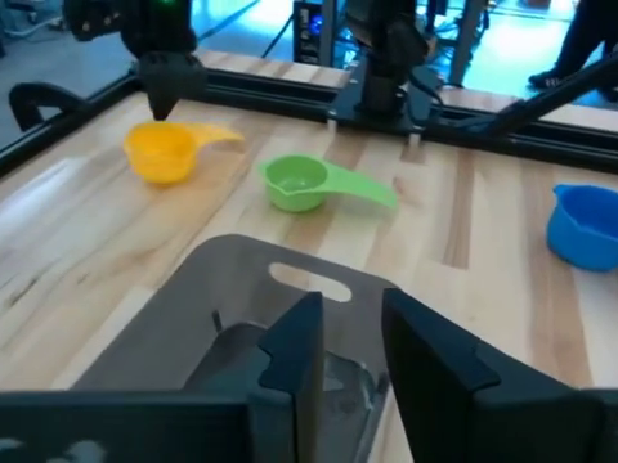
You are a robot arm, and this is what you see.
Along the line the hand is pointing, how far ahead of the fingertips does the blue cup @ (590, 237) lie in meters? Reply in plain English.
The gripper's remaining advance to be level with the blue cup @ (590, 237) is 0.234 m.

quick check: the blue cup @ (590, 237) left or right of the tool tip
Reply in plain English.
Measured against the claw, the blue cup @ (590, 237) lies right.

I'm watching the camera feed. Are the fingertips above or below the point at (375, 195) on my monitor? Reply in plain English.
The fingertips appear below the point at (375, 195) in the image.

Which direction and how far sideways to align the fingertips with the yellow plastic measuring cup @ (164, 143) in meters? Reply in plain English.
Measured sideways from the fingers, the position of the yellow plastic measuring cup @ (164, 143) is 0.181 m to the left.

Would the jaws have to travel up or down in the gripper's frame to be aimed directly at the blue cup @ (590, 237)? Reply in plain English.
In the gripper's frame, the vertical direction toward the blue cup @ (590, 237) is down.

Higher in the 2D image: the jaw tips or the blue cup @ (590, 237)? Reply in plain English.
The blue cup @ (590, 237) is higher in the 2D image.

